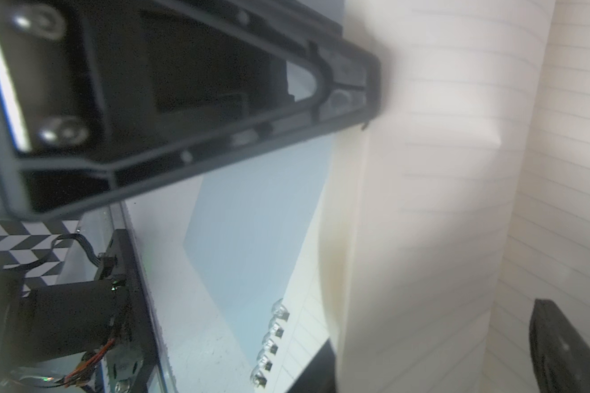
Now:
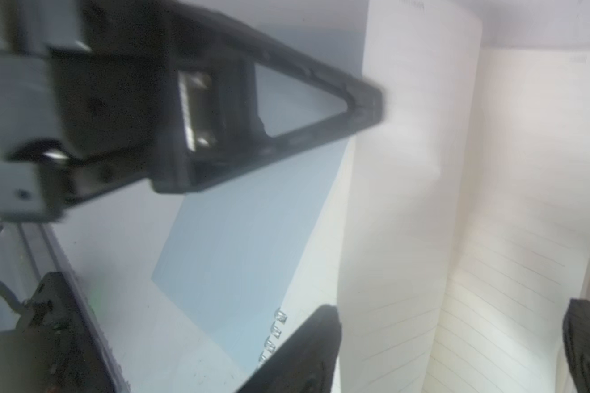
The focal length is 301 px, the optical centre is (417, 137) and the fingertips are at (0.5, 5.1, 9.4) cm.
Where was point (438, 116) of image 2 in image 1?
[494, 56]
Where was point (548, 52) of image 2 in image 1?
out of view
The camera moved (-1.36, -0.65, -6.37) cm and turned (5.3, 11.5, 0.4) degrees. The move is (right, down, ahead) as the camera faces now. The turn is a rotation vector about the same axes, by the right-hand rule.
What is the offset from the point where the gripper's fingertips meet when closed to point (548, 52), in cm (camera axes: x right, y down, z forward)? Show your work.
Same point in image 1: out of view, so can't triangulate
Estimated depth ~ 18.3 cm
Right of the camera ~ 8.0 cm
Down from the camera ~ -4.8 cm
Offset = (right, down, depth) - fingertips = (8.0, -4.8, 18.3) - (0.5, 5.1, 9.4) = (7.5, -9.9, 8.9) cm
Would the fingertips close on that exact spot? no
